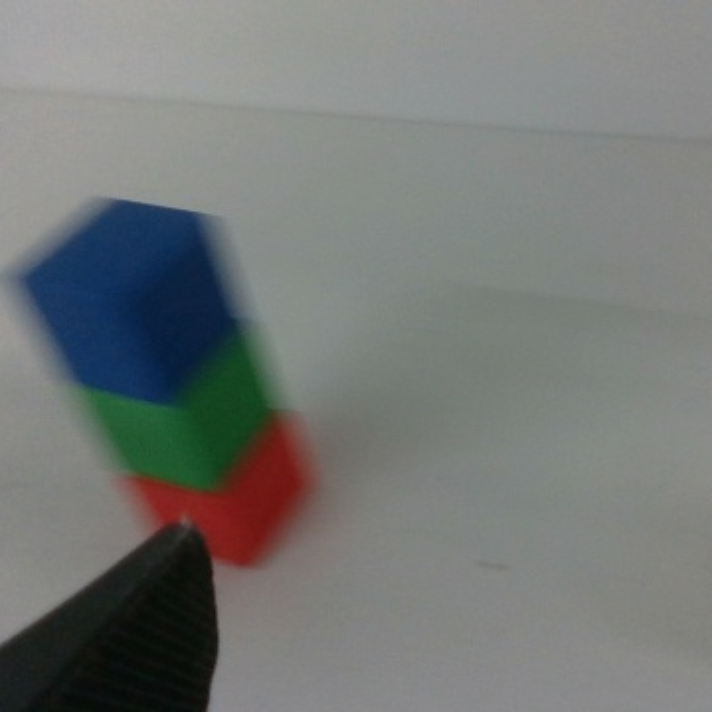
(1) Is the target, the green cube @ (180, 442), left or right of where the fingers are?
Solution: left
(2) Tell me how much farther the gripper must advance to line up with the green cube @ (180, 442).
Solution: 7.8 inches
